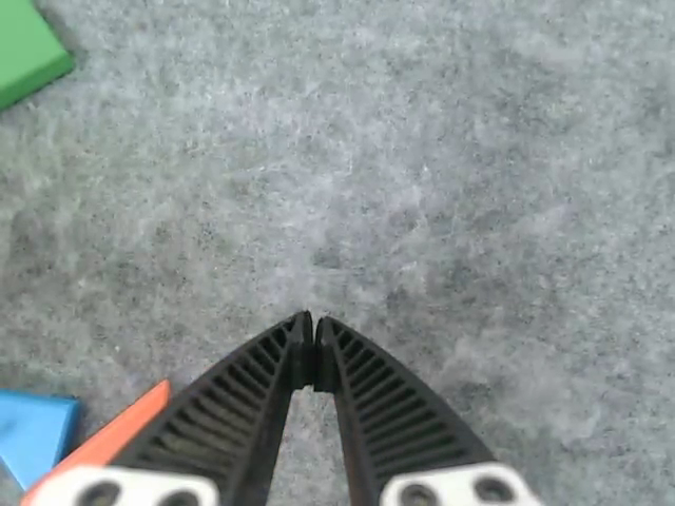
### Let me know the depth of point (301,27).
~18.3 cm

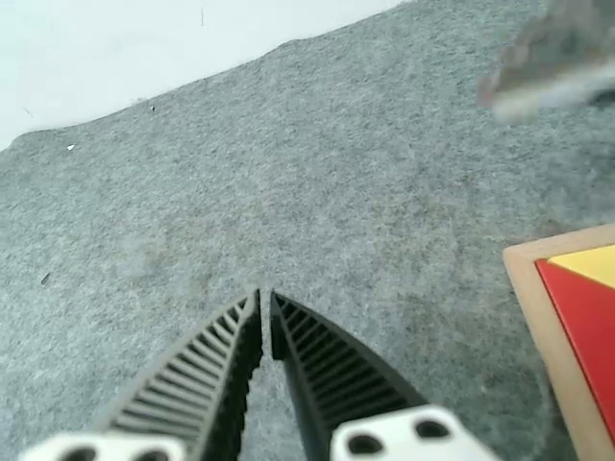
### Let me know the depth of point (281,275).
~23.1 cm

